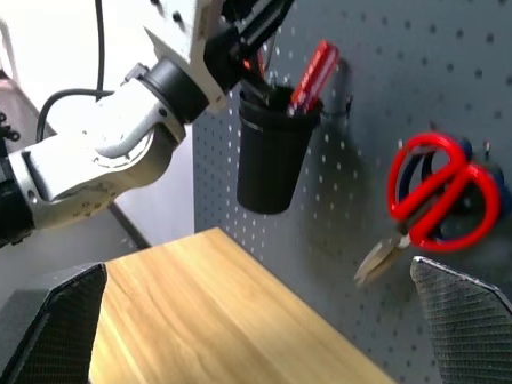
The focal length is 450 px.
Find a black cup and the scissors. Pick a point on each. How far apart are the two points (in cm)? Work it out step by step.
Black cup: pixel (265, 149), depth ≈ 42.9 cm
Scissors: pixel (421, 209), depth ≈ 35.6 cm
Offset in the image plane ≈ 13.3 cm
Depth offset = 42.9 − 35.6 = 7.3 cm
Distance = √(offset in the image plane² + depth offset²) = √(13.3² + 7.3²) = 15.2 cm
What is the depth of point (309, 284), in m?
0.611
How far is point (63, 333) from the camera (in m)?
0.077
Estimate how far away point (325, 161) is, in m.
0.495
